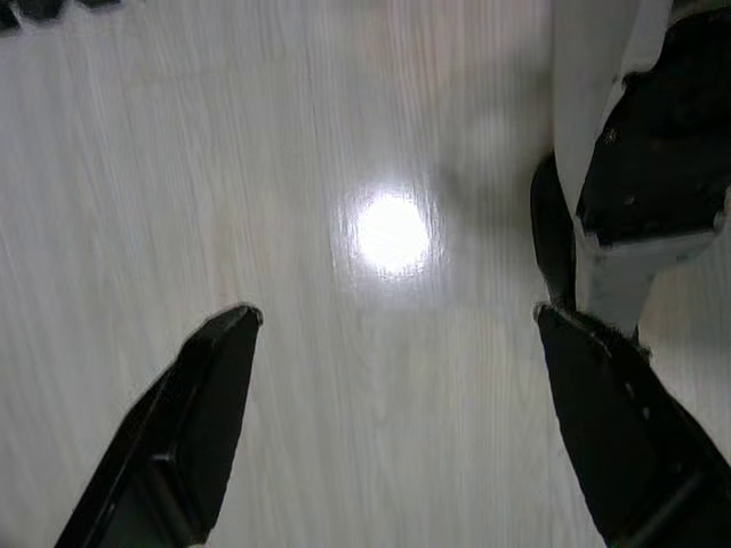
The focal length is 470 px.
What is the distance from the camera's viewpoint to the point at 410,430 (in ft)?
1.57

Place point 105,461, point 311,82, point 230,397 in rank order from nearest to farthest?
point 105,461, point 230,397, point 311,82

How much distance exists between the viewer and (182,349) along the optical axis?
0.08 m

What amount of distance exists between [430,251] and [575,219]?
0.23 m

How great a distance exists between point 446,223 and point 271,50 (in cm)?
22.0

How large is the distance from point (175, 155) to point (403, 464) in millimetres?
385

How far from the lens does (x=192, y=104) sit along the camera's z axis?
432 mm

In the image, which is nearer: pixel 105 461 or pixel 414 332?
pixel 105 461

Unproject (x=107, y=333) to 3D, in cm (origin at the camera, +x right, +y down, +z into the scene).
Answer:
(-28.2, 6.6, 49.9)

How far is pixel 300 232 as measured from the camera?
446 millimetres

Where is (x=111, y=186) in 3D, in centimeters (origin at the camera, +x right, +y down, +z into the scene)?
(-25.7, -8.6, 46.2)

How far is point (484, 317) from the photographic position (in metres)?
0.45

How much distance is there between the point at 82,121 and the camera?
454 mm

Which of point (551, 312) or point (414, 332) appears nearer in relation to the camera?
point (551, 312)

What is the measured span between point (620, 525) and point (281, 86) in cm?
41.9

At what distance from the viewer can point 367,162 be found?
42.4cm

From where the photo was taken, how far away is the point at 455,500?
48.6 cm

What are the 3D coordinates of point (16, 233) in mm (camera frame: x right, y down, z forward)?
(-375, -42, 492)

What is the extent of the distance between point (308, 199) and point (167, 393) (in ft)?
1.24

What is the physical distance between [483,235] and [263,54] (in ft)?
0.84

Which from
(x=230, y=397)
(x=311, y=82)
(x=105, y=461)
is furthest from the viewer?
(x=311, y=82)

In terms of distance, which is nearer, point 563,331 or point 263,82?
point 563,331

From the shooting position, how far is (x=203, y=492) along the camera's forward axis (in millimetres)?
75
